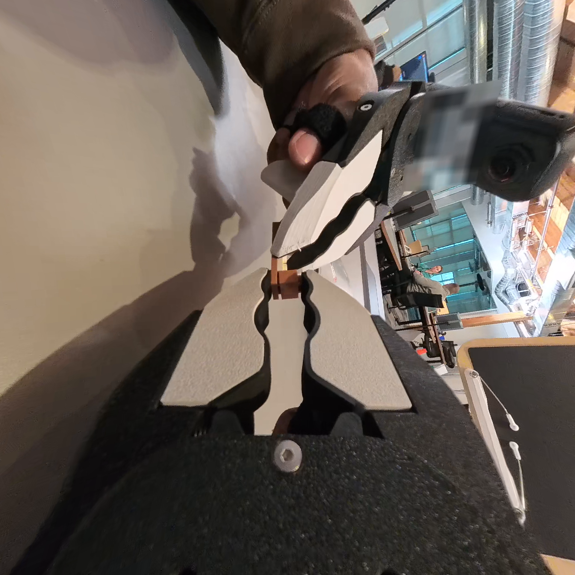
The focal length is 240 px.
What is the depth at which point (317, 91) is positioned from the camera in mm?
177

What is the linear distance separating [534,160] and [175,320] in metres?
0.22

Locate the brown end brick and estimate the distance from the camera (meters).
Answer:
(287, 287), 0.127 meters

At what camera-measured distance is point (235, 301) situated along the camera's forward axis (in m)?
0.10

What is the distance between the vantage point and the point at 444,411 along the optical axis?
0.208 feet

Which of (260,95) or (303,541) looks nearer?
(303,541)

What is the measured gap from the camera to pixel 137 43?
17.1 cm

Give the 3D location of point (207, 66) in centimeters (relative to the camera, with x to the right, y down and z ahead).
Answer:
(-7.9, -21.9, 23.8)

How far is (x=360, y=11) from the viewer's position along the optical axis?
183.32 inches

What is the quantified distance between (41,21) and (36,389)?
7.06 inches

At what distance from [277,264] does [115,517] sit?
10.6cm

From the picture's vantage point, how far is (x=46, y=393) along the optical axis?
0.09 metres

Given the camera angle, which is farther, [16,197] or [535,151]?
[535,151]

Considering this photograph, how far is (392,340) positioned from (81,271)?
138 mm

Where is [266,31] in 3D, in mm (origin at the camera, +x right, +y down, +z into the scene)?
(-15, -191, 180)

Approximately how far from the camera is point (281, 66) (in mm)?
187

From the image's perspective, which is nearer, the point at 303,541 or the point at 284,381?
the point at 303,541

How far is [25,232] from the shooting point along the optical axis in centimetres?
10.0
